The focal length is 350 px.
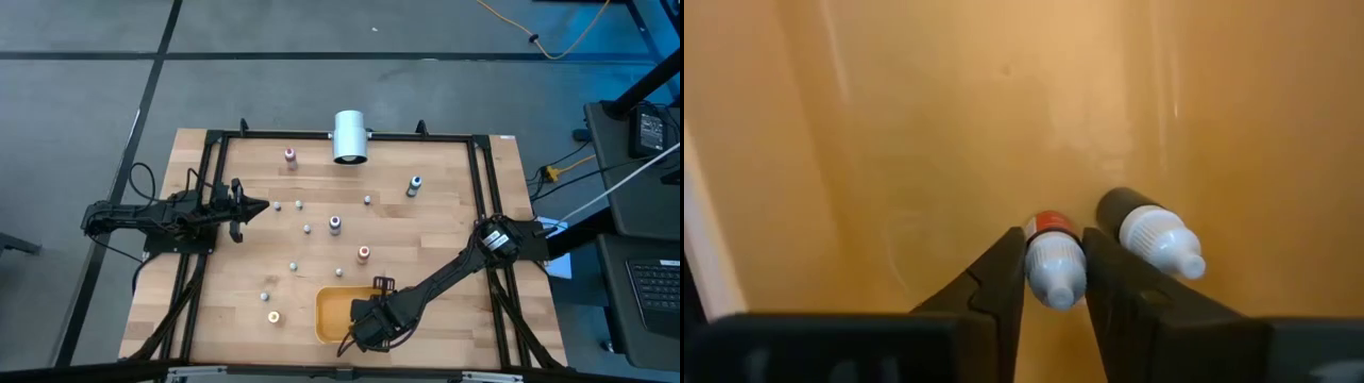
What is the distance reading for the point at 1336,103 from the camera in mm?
121

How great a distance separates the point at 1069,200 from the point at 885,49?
0.255 feet

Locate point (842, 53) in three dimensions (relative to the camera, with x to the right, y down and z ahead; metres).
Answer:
(-0.057, -0.043, 0.108)

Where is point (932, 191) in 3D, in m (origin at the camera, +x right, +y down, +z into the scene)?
(-0.031, 0.000, 0.118)

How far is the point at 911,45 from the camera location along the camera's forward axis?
0.11 metres

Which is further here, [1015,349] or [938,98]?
[938,98]

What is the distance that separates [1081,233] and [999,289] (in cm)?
6.2

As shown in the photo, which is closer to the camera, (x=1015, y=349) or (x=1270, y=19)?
(x=1015, y=349)

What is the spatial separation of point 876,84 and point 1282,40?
137mm

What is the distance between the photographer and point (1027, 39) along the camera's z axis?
11.1 cm

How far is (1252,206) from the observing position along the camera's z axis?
12.6 cm

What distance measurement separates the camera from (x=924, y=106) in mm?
113

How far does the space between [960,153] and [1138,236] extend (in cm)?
6.2

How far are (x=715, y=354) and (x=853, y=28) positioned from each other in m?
0.10

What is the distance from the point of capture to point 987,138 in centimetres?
11.6

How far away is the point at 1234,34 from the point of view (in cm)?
11.6

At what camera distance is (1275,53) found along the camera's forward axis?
118 millimetres

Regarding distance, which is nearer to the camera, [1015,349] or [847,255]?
[1015,349]

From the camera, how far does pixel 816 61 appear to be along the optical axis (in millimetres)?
108

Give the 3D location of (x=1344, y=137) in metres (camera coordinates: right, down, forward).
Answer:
(0.116, -0.019, 0.124)

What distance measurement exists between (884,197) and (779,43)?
57 mm
